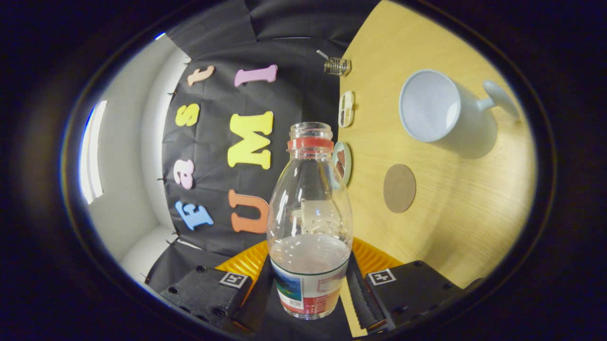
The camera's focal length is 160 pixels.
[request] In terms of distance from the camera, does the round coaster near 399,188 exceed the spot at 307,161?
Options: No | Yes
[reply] Yes
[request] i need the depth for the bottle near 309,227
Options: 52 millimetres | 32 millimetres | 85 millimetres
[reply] 85 millimetres
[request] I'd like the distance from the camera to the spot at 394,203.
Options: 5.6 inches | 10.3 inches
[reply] 10.3 inches
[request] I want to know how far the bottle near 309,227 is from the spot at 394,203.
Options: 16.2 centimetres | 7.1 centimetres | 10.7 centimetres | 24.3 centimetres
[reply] 24.3 centimetres
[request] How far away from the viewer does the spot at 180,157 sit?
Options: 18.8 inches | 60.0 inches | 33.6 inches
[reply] 33.6 inches
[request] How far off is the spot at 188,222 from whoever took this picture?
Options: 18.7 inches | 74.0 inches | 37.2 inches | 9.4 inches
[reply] 37.2 inches
